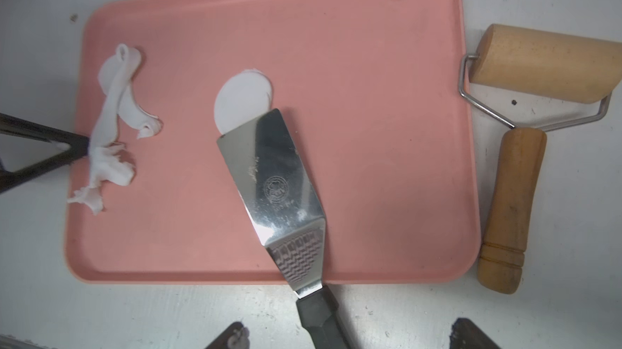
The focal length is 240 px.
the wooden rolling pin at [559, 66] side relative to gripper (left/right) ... right
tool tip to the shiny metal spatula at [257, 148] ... 159mm
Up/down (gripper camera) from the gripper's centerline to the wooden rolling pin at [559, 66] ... up
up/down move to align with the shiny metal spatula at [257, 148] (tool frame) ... up: 27mm
